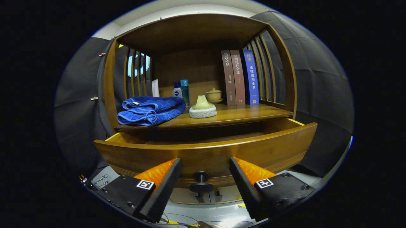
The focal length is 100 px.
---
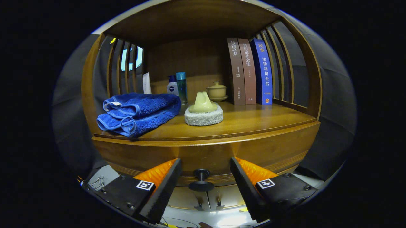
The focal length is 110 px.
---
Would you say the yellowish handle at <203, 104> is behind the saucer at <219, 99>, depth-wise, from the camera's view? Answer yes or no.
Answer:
no
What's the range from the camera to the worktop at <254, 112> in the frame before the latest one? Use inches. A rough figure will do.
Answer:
10 inches
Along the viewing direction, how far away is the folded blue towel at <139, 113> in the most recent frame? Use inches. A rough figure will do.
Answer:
6 inches
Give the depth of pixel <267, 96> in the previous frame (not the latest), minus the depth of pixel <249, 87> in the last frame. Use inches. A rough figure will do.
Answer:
2 inches
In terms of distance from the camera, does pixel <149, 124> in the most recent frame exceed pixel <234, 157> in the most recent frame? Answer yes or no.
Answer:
yes
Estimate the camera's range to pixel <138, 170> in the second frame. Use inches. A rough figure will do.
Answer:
5 inches
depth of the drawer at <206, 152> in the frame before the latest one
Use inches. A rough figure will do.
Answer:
5 inches
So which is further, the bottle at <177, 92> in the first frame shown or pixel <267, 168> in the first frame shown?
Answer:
the bottle at <177, 92> in the first frame shown
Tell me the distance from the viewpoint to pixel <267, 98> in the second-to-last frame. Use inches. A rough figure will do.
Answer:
14 inches
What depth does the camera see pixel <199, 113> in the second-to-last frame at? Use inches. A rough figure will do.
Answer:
10 inches
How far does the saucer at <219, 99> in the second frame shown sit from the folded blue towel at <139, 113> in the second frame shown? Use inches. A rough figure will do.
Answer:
11 inches
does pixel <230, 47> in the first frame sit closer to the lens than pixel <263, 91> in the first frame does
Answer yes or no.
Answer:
no
